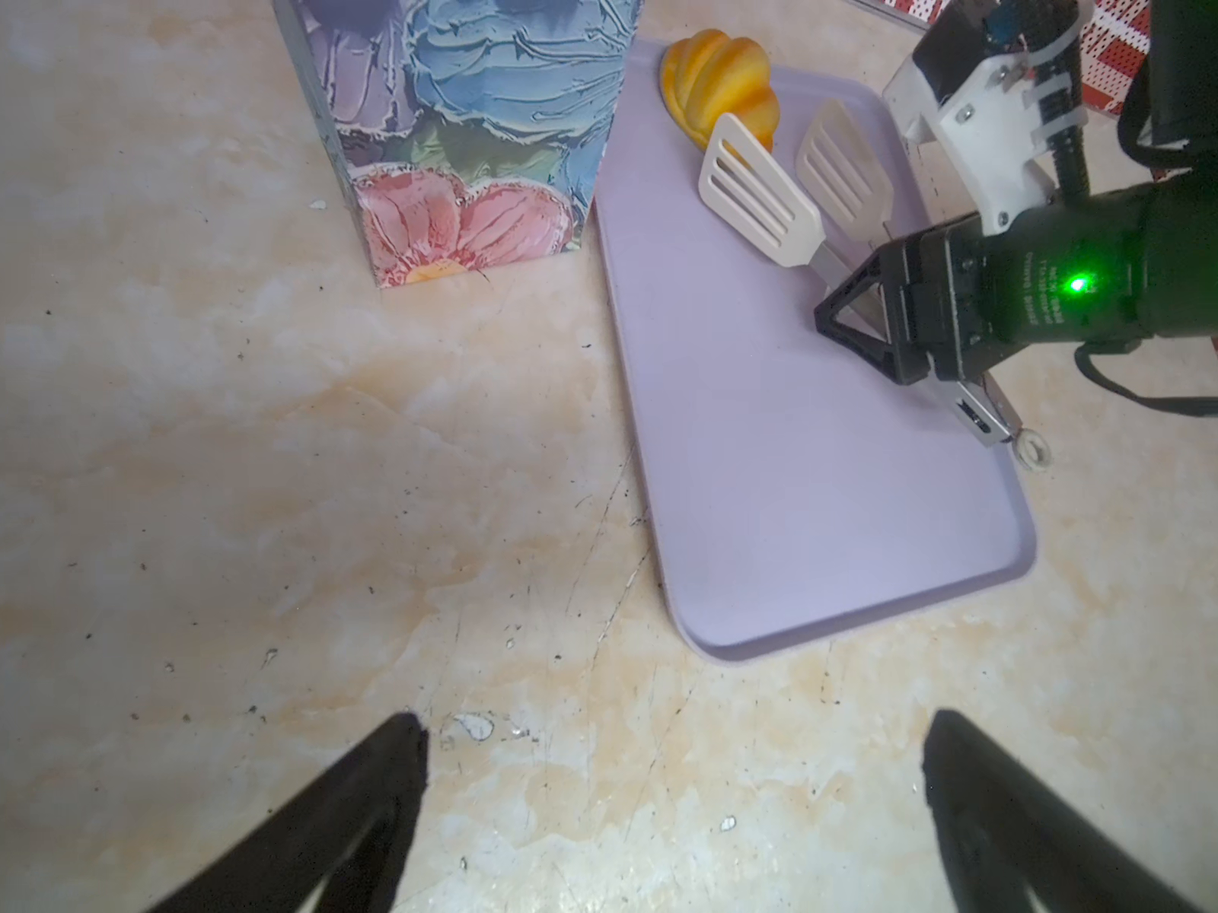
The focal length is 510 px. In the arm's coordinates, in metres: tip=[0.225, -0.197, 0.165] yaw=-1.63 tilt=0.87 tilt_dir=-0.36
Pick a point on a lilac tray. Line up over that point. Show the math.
Lilac tray: at (802, 514)
Spot straight below the gripper: (554, 694)
Error right in the image ≈ 0.136 m
Error up in the image ≈ 0.086 m
Image right, in the arm's axes = (cos(yaw), sin(yaw)) = (cos(-1.63), sin(-1.63)) = (-0.059, -0.998)
Image up, in the arm's axes = (-sin(yaw), cos(yaw)) = (0.998, -0.059)
Move = error right * image right + error up * image up = 0.136 * (-0.059, -0.998) + 0.086 * (0.998, -0.059) = (0.078, -0.141) m
Target = tip + move = (0.225, -0.197) + (0.078, -0.141) = (0.303, -0.338) m
Length of the move = sqrt(0.078^2 + (-0.141)^2) = 0.161 m
Already lined up (within 0.02 m)? 0.161 >= 0.02, so no
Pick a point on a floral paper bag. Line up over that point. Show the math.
Floral paper bag: at (470, 119)
Spot straight below the gripper: (554, 694)
Error right in the image ≈ -0.059 m
Error up in the image ≈ 0.197 m
Image right, in the arm's axes = (cos(yaw), sin(yaw)) = (cos(-1.63), sin(-1.63)) = (-0.059, -0.998)
Image up, in the arm's axes = (-sin(yaw), cos(yaw)) = (0.998, -0.059)
Move = error right * image right + error up * image up = -0.059 * (-0.059, -0.998) + 0.197 * (0.998, -0.059) = (0.200, 0.047) m
Target = tip + move = (0.225, -0.197) + (0.200, 0.047) = (0.425, -0.150) m
Length of the move = sqrt(0.200^2 + 0.047^2) = 0.205 m
Already lined up (within 0.02 m)? 0.205 >= 0.02, so no
